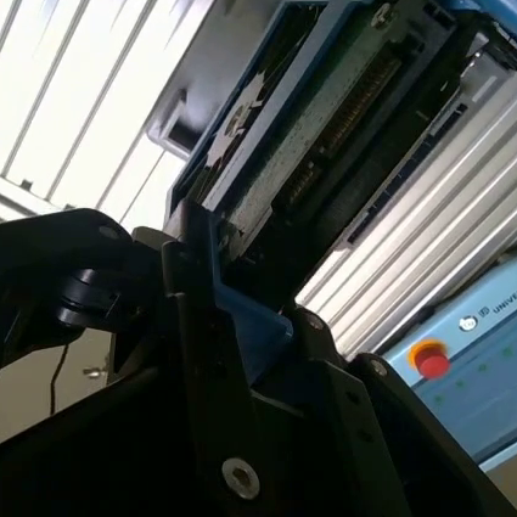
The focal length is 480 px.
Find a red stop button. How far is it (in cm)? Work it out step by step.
Location: (432, 363)
Opposite edges: (424, 348), (439, 378)
Apparent size = √((439 - 424)² + (378 - 348)²) = 34 px
Real size ≈ 3.1 cm
Depth = focal length × real size / apparent size = 480 × 3.1 / 34 = 43.8 cm
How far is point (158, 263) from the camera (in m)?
0.111
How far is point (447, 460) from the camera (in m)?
0.092
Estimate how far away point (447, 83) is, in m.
0.117
